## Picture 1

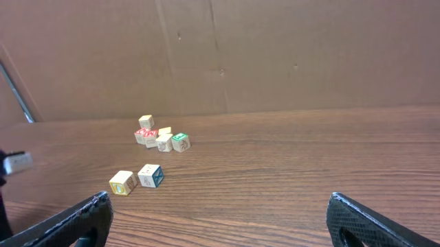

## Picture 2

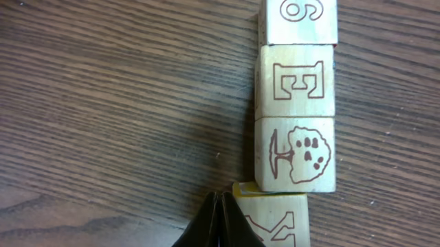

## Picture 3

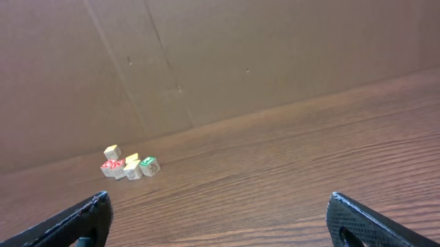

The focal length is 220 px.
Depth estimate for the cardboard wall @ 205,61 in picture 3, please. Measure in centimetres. 58.4 centimeters.
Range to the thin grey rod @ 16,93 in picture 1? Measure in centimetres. 86.7 centimeters.
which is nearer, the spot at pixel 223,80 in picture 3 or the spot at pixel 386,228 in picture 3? The spot at pixel 386,228 in picture 3.
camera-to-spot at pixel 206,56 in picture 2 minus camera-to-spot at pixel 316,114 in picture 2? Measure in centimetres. 3.4 centimeters.
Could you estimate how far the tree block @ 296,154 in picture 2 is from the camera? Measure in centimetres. 9.0 centimeters.
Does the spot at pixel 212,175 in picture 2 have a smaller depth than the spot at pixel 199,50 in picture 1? Yes.
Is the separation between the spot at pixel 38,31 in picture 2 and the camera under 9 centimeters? No.
